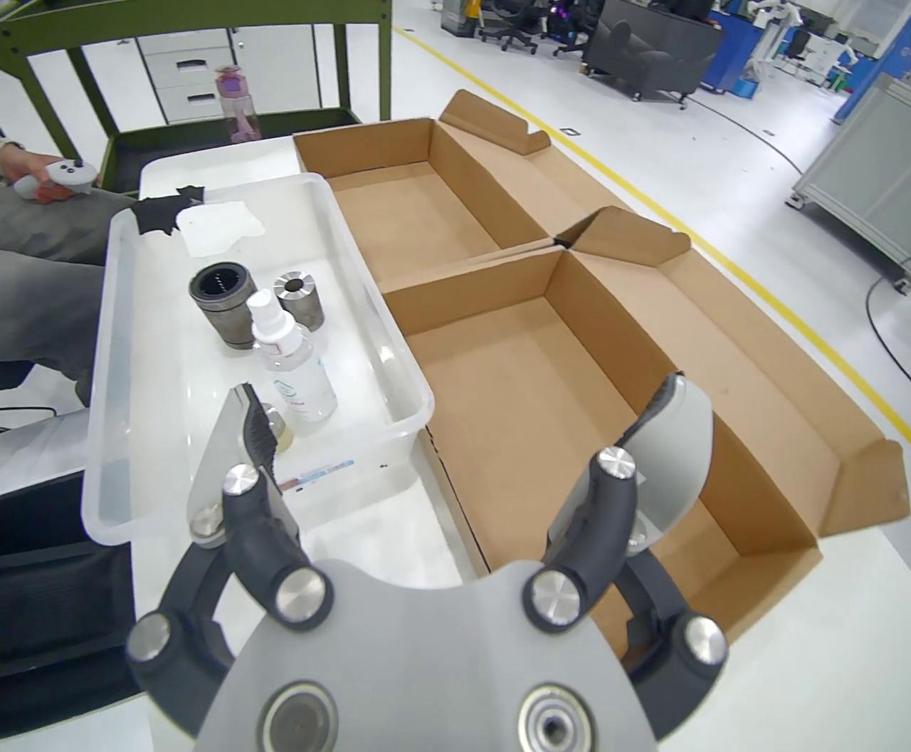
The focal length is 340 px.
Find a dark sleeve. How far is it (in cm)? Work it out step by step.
Location: (218, 305)
Edges: (208, 321), (256, 287)
Size in pixels = √((256 − 208)² + (321 − 287)²) = 59 px
Actual size ≈ 5.2 cm
Distance from the camera = focal length × actual size / size in pixels = 340 × 5.2 / 59 = 30.0 cm
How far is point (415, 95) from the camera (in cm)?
233.7
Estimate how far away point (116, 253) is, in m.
0.271
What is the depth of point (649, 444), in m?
0.084
